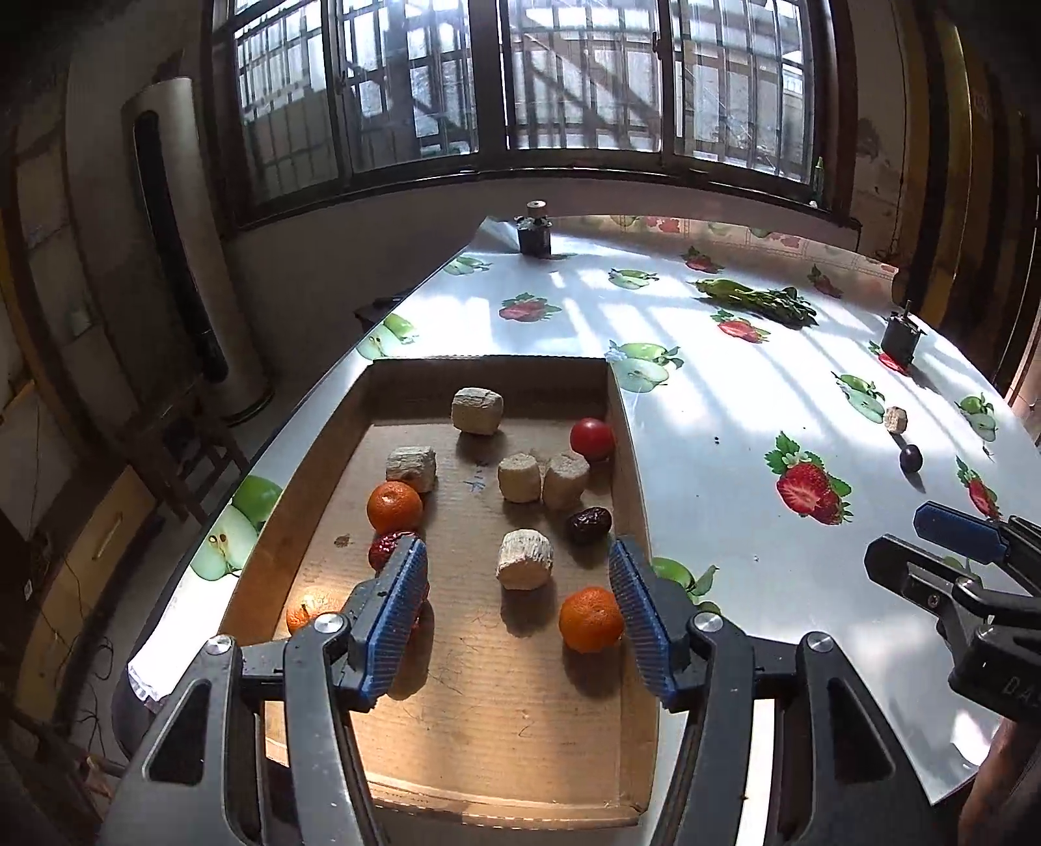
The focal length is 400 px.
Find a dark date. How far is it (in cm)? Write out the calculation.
Position in the image: (591, 524)
Edges: (567, 536), (610, 515)
Size in the image = √((610 − 567)² + (536 − 515)²) = 48 px
Physical size ≈ 2.7 cm
Depth = focal length × physical size ÷ size in the image = 400 × 2.7 ÷ 48 = 22.5 cm
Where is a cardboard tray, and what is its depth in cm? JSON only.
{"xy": [496, 727], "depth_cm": 14.6}
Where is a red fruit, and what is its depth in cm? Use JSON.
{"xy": [804, 486], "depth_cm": 23.8}
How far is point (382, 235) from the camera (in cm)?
130.5
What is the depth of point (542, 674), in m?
0.165
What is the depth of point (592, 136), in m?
1.102
